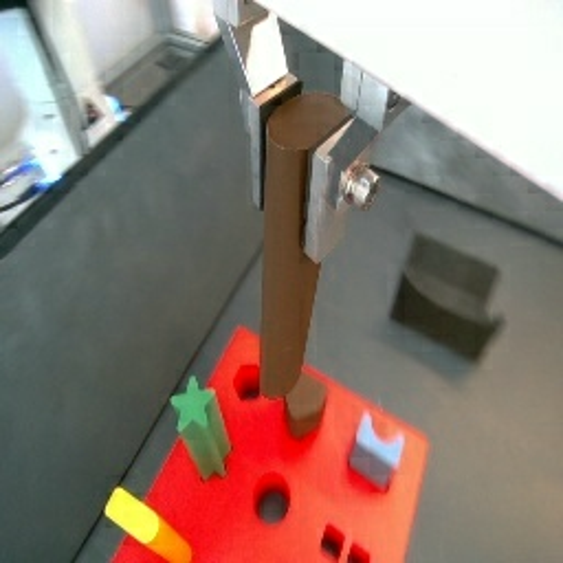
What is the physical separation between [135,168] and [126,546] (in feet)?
1.022

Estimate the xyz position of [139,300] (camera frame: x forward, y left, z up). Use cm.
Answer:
(41.4, 16.3, -1.5)

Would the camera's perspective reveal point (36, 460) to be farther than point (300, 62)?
No

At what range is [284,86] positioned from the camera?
0.445 feet

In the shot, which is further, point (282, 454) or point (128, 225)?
point (128, 225)

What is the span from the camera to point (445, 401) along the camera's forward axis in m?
0.422

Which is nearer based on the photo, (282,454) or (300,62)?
(282,454)

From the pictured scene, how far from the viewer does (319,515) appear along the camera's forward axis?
321 mm

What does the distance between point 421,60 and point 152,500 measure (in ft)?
1.170

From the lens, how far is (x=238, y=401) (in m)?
0.377

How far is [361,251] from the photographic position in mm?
541

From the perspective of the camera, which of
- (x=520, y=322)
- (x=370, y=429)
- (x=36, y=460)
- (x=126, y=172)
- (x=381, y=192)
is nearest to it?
(x=370, y=429)

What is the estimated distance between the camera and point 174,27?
970 millimetres

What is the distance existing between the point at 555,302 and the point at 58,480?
64.8 centimetres

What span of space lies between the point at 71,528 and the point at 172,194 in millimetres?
305

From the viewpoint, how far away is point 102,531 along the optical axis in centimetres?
36.4

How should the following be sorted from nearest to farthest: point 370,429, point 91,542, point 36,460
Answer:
point 370,429 → point 36,460 → point 91,542

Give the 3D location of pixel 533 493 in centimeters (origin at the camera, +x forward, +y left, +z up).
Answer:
(36.9, -27.9, -17.0)

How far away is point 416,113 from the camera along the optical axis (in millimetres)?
598

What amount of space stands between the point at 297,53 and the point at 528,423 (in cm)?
56.0

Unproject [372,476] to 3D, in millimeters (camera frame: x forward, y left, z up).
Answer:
(326, -93, -137)

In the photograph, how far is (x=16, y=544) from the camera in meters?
0.322

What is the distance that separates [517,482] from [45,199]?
1.843 feet
